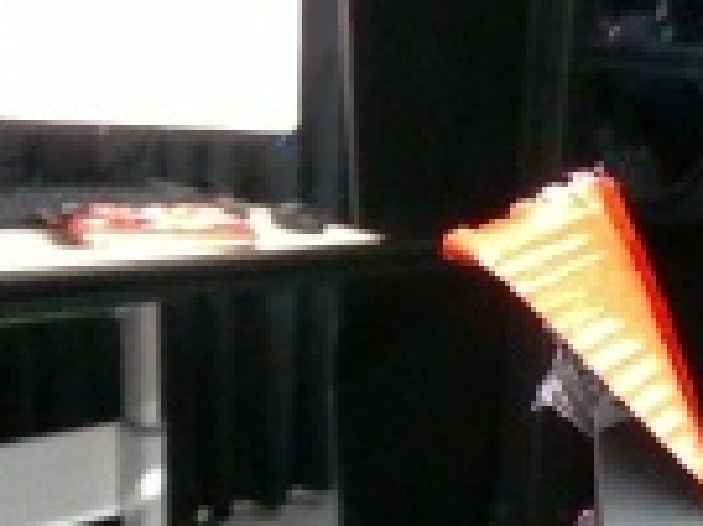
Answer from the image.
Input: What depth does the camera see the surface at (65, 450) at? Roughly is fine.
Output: 1.8 meters
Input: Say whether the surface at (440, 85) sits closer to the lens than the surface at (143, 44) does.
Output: yes
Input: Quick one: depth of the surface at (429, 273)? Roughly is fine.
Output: 1.5 meters
